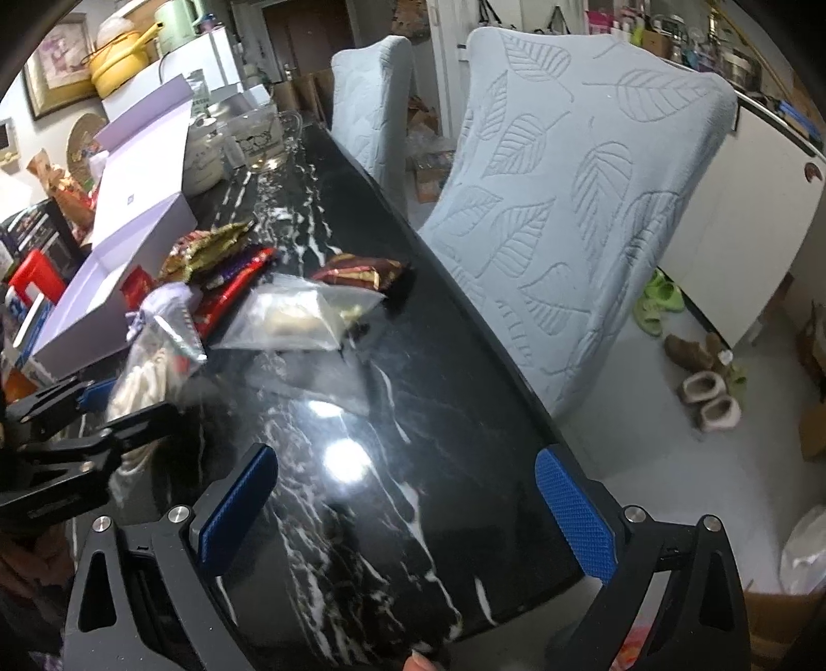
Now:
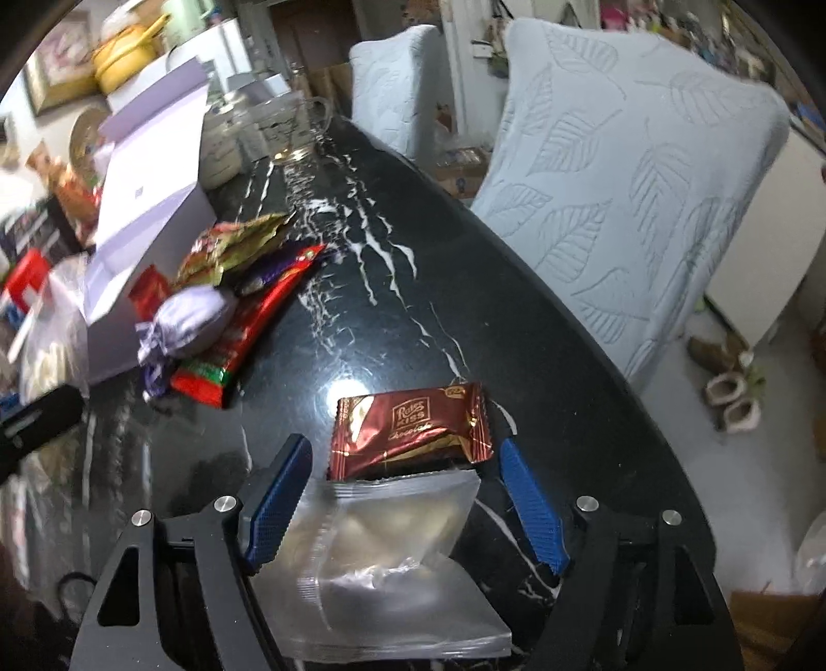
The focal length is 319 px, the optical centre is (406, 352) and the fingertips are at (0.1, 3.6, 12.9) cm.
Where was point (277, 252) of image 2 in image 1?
[237, 255]
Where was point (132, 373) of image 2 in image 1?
[122, 353]
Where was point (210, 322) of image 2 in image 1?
[180, 311]
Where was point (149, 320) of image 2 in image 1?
[136, 309]
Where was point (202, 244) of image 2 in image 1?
[178, 248]
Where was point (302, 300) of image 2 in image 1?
[254, 293]
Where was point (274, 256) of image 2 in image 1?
[235, 258]
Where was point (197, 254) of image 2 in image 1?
[174, 256]
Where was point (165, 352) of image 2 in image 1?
[146, 335]
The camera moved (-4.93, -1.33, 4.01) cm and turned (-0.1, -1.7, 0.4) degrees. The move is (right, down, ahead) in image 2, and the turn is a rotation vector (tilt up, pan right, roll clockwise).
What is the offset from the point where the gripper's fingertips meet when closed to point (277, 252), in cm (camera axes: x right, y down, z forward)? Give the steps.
Match in image 1: (237, 255)
Lens distortion: too large to triangulate
Depth by eye ≈ 21.4 cm
Right of the camera ≈ -9.6 cm
Down from the camera ≈ -7.4 cm
From the fingertips = (right, down, depth) - fingertips = (-9.6, -7.4, 21.4) - (0.1, 3.6, 12.9) = (-9.7, -11.0, 8.5) cm
Between the fingers? no
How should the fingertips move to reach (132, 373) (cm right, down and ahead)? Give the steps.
Match in image 1: (122, 353)
Lens distortion: too large to triangulate
Depth by eye ≈ 19.1 cm
Right of the camera ≈ -22.7 cm
Down from the camera ≈ 1.8 cm
From the fingertips = (right, down, depth) - fingertips = (-22.7, 1.8, 19.1) - (0.1, 3.6, 12.9) = (-22.8, -1.8, 6.2) cm
Between the fingers? no
